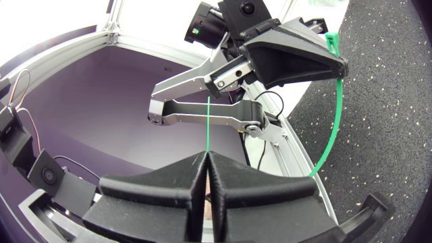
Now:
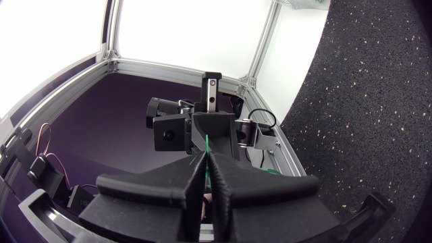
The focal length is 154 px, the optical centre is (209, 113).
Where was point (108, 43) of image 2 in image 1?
[112, 14]
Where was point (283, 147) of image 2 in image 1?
[291, 139]
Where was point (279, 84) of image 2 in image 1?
hidden
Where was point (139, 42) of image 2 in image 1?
[144, 17]
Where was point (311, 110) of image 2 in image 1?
[324, 102]
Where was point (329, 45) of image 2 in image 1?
[345, 40]
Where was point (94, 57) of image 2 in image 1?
[95, 26]
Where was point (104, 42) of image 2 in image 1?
[108, 13]
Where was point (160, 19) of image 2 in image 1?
out of view
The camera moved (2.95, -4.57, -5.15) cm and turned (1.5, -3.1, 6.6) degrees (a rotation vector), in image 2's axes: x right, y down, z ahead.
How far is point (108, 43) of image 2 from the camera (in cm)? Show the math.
In image 1: (112, 14)
Lens distortion: too large to triangulate
Depth: about 59.1 cm
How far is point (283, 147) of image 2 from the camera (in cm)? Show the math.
In image 1: (291, 139)
Lens distortion: too large to triangulate
Depth: about 39.5 cm
